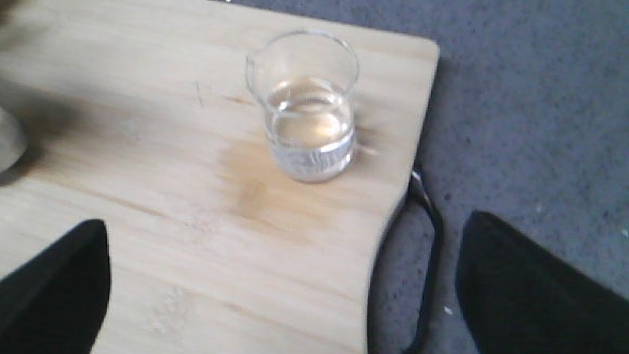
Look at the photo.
How far is the wooden board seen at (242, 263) beyond where the jaws currently end, along the gripper axis?
Options: 180 millimeters | 54 millimeters | 99 millimeters | 30 millimeters
=> 99 millimeters
Find the left/right offset of the wooden board relative to the tips of the gripper.
Options: right by 21 millimeters | left by 21 millimeters
=> left by 21 millimeters
Looking at the wrist camera feed, what's the up/down separation between the wooden board and the gripper's pointing line?
Options: up by 77 millimeters | down by 77 millimeters
=> down by 77 millimeters
